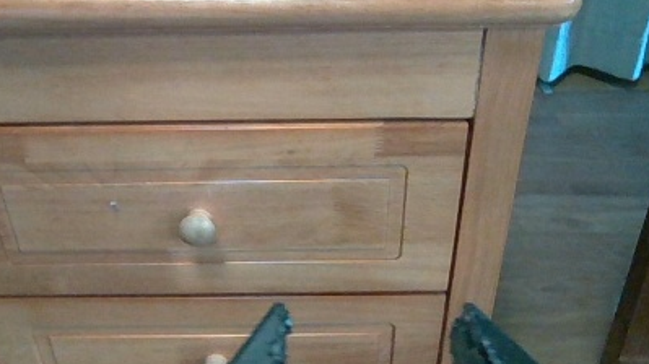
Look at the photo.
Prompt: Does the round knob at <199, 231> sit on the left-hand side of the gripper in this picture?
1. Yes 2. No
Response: 1.

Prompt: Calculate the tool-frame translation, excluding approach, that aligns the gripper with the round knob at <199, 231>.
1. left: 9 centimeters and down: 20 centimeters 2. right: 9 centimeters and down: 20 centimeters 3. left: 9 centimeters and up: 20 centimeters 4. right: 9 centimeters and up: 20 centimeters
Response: 1.

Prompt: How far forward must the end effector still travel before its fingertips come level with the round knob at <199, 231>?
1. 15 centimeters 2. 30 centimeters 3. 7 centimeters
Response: 2.

